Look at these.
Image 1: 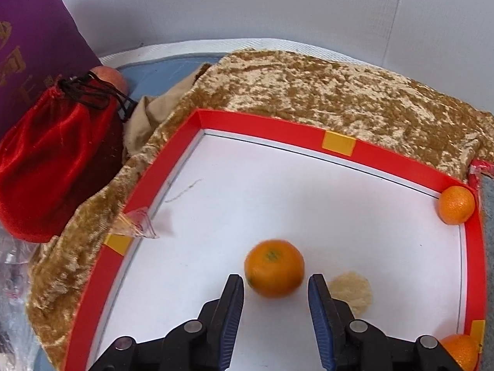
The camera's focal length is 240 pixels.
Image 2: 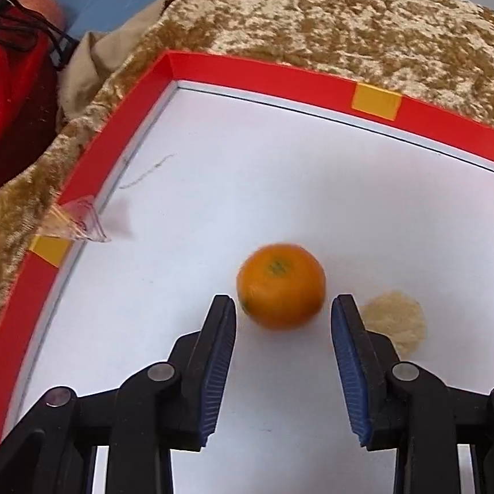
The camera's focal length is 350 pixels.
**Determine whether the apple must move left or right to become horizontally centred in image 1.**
Right

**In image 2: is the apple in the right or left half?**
Left

